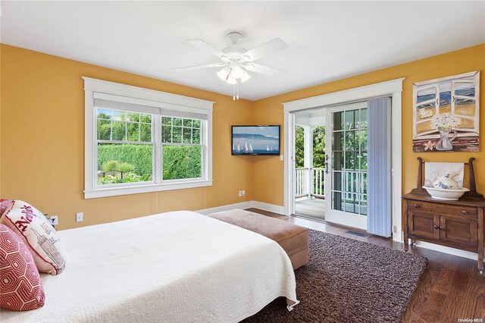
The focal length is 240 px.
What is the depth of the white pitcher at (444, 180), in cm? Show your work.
Edges: (432, 185), (458, 184)
Physical span ≈ 29.5 cm
Span in the image = √((458 − 432)² + (185 − 184)²) = 26 px
Depth = focal length × physical span / span in the image = 240 × 29.5 / 26 = 272.3 cm
